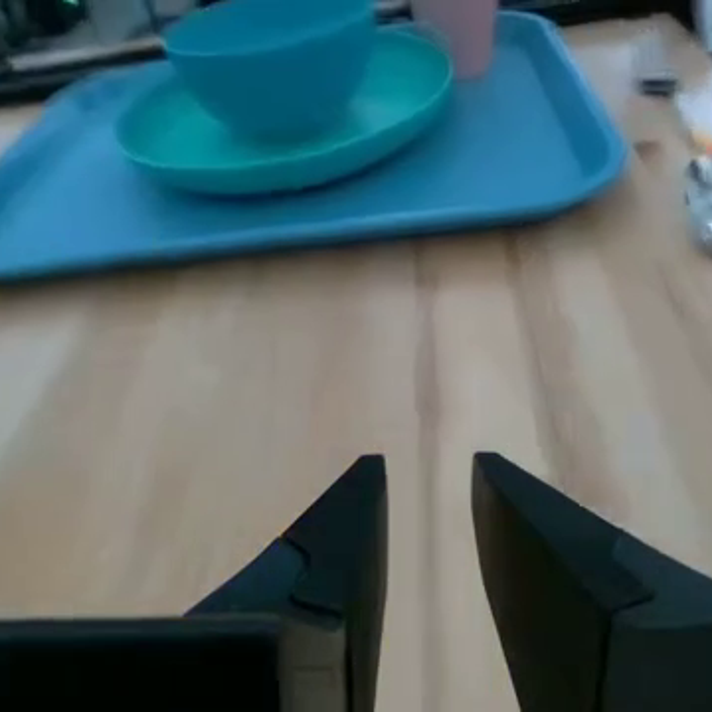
### In this wrist-cam shot, is the bowl at x=269, y=62 on the left or the right side of the fingers?
left

### What is the forward (approach-axis) distance from the jaw tips to the bowl at x=269, y=62?
~331 millimeters

### Need the vertical delta between the gripper's pointing axis and the bowl at x=269, y=62 in end-effector coordinates.
up by 96 millimeters

